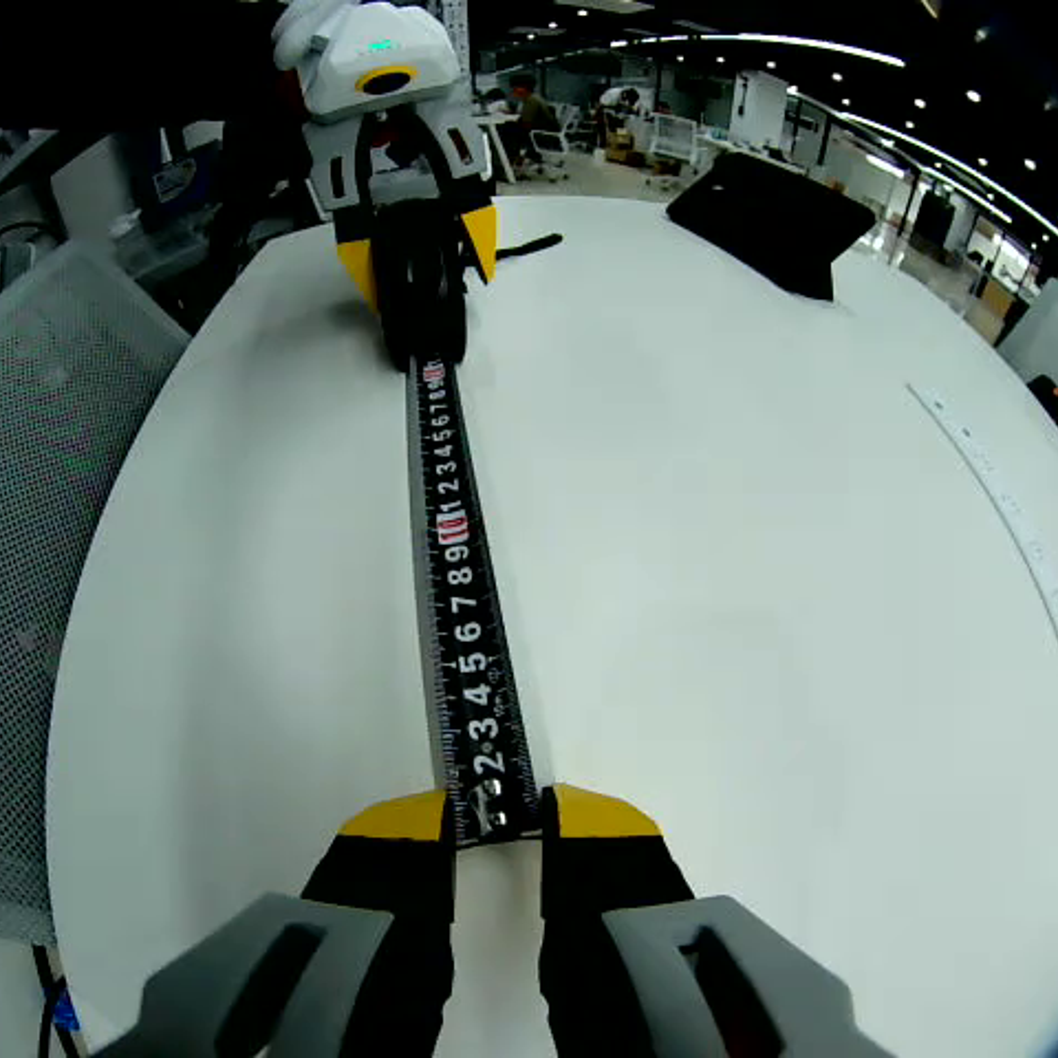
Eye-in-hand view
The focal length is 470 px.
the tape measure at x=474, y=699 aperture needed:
1 in.
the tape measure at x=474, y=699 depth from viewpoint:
5 in.
